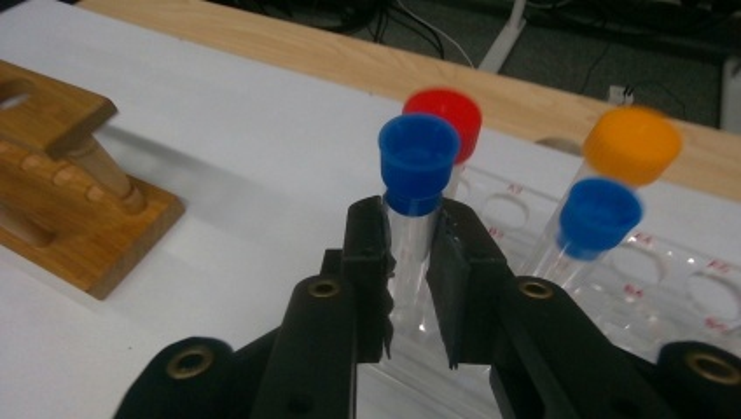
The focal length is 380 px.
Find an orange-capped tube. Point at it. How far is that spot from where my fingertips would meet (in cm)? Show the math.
Where the fingertips would meet: at (400, 231), depth ~ 11.2 cm
Orange-capped tube: at (631, 144), depth ~ 9.7 cm
Forward = object depth - fingertip depth = 9.7 - 11.2 = -1.5 cm
Right of the fingertips ~ 5.9 cm
Down from the fingertips ~ -2.3 cm
Distance = sqrt(forward**2 + right**2 + down**2) = sqrt((-1.5)**2 + 5.9**2 + (-2.3)**2) = 6.5 cm
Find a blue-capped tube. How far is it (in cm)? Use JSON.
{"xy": [416, 166], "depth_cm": 6.9}
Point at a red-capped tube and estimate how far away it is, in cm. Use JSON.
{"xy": [455, 114], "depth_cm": 9.6}
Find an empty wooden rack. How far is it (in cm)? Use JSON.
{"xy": [62, 184], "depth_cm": 23.4}
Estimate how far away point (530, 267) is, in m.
0.122
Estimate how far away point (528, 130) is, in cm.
30.4
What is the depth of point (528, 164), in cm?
25.6
